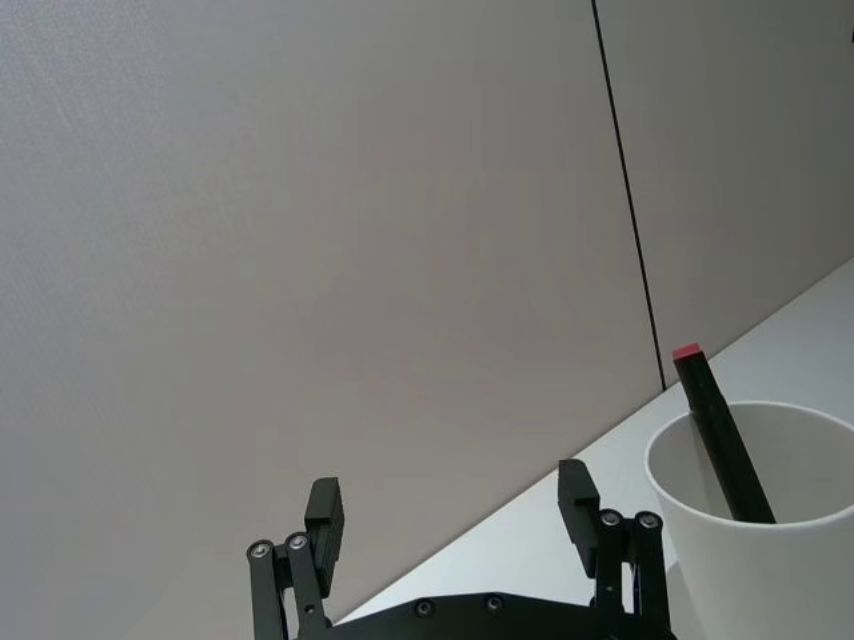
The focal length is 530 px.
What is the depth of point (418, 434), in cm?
37.6
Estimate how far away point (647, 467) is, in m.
0.24
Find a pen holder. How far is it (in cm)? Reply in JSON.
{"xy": [767, 535], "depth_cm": 19.6}
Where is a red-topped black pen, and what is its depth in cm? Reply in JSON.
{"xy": [721, 432], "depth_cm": 24.9}
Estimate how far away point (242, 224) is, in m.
0.30
